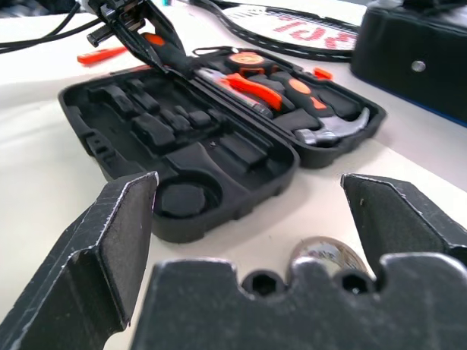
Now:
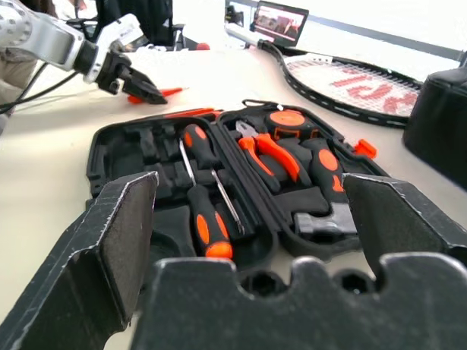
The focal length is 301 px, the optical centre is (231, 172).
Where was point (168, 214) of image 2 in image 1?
[179, 152]
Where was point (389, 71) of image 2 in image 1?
[321, 17]
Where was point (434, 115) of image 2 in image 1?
[377, 39]
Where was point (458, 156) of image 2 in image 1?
[401, 71]
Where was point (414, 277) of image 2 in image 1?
on the gripper
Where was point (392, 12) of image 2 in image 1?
out of view
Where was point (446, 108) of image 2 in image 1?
[386, 30]
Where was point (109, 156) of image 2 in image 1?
[84, 115]
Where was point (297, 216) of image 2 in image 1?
[299, 132]
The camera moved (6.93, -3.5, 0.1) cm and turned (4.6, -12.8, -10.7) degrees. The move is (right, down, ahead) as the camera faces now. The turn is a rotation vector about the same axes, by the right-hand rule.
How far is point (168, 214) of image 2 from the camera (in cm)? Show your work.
Same point in image 1: (179, 152)
Lens distortion: small
Corrected for the turn = (179, 152) rotated by (-4.6, 12.8, 10.7) degrees = (249, 173)
Parallax in x = 249 - 168 = 81 px
Pixels from centre = 249 - 231 = 18 px
Depth = (focal length · move right - pixels from centre · move ahead) / parallax = (301 · 6.93 - 18 · 0.1) / 81 = (2085.93 - 1.8) / 81 = 2084.13 / 81 = 25.7 cm
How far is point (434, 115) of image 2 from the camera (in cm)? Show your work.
Same point in image 1: (377, 39)
Lens distortion: small
Corrected for the turn = (377, 39) rotated by (-4.6, 12.8, 10.7) degrees = (490, 88)
Parallax in x = 490 - 434 = 56 px
Pixels from centre = 490 - 231 = 259 px
Depth = (focal length · move right - pixels from centre · move ahead) / parallax = (301 · 6.93 - 259 · 0.1) / 56 = (2085.93 - 25.9) / 56 = 2060.03 / 56 = 36.8 cm
